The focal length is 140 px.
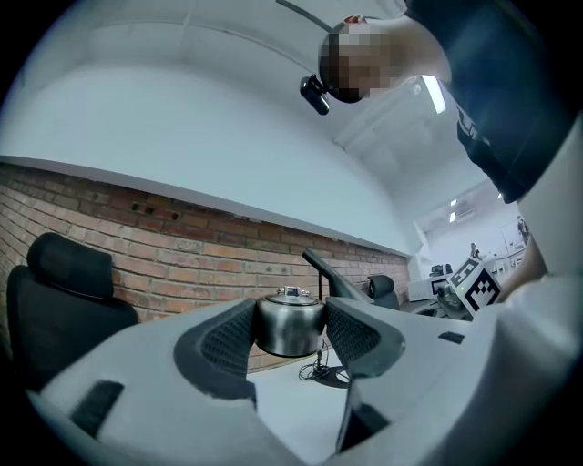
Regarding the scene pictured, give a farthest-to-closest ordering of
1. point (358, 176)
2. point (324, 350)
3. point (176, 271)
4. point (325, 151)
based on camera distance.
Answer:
point (358, 176) > point (325, 151) > point (324, 350) > point (176, 271)

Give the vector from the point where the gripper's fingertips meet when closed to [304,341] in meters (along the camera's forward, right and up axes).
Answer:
(-0.036, 0.000, -0.015)

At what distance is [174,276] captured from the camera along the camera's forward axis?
414mm

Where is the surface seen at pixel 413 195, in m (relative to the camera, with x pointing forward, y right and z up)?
(2.074, 2.314, 0.743)

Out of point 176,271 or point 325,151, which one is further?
point 325,151

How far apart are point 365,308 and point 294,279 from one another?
2.201ft

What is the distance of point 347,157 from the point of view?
158.5 cm

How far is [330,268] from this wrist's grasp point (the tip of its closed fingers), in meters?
0.436

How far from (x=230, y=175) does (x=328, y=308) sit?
0.635 m

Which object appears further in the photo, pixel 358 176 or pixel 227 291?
pixel 358 176

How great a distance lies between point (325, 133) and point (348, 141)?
0.371 meters

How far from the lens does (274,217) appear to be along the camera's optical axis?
25.91 inches

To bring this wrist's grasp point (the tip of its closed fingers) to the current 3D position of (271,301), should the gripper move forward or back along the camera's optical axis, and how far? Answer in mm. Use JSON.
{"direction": "back", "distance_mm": 24}

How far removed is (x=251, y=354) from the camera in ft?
1.480

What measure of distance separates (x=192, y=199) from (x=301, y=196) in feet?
1.785

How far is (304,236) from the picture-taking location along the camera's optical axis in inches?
33.98

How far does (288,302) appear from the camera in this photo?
84 millimetres

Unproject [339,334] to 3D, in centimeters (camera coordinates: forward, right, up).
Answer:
(7.4, 3.0, -6.5)

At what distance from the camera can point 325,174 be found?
1041 mm

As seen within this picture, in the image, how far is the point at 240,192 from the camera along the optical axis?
0.553 metres

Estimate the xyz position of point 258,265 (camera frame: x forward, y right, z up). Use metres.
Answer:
(0.628, -0.161, -0.150)

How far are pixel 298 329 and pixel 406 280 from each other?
2.629 metres

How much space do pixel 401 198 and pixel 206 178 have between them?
122.06 inches

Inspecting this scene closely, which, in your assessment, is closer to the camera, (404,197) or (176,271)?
(176,271)

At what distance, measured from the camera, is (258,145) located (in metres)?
0.729

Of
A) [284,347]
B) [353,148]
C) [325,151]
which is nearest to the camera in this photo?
[284,347]

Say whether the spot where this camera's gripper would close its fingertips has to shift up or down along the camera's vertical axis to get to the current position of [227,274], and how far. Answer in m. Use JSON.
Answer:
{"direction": "down", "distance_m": 0.119}
